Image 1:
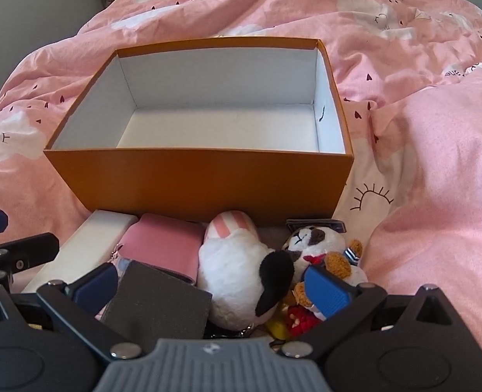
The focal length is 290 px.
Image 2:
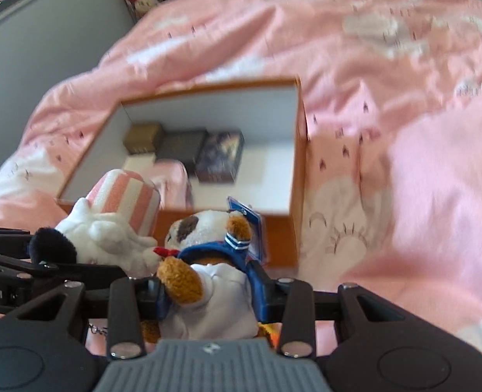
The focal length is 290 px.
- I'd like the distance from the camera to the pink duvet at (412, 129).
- Roughly 32.1 cm
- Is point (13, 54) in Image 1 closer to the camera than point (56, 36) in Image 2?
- Yes
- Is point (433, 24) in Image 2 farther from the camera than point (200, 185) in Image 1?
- Yes
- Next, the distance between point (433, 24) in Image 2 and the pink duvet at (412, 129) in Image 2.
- Roughly 63.8 cm
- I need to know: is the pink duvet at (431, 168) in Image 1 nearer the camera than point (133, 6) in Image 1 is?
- Yes
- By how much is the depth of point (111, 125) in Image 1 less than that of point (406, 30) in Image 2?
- 16.8 cm
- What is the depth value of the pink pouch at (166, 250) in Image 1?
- Roughly 26.0 cm
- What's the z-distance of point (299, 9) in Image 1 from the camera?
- Roughly 48.4 cm
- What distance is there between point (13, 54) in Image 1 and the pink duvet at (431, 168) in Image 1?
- Roughly 174.5 cm
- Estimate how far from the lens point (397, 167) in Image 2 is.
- Roughly 29.7 cm
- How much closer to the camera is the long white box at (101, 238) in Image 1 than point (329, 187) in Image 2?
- 9.5 cm
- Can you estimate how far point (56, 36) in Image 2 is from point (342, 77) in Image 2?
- Roughly 169.9 cm
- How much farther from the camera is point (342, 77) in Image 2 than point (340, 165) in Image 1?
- 23.9 cm
